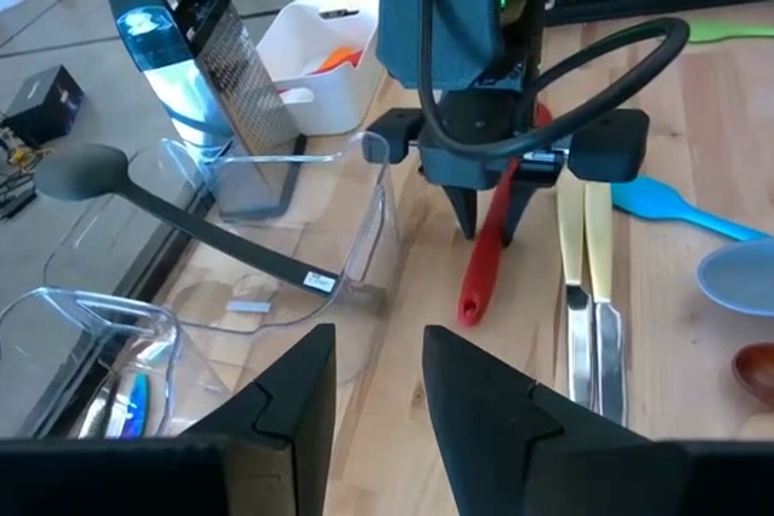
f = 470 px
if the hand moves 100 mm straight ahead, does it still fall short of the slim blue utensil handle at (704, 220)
Yes.
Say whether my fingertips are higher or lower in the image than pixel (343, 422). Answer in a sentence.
In the image, the fingertips appear higher than pixel (343, 422).
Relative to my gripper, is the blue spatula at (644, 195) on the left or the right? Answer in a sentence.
The answer is right.
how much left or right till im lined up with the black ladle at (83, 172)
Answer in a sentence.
I'd say 237 mm left.
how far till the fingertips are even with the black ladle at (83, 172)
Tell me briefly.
The black ladle at (83, 172): 315 mm.
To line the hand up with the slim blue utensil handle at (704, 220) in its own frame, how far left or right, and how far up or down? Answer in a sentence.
The gripper should go 253 mm right and 29 mm down.
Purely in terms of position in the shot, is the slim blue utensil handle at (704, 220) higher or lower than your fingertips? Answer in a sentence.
The slim blue utensil handle at (704, 220) is higher in the shot.
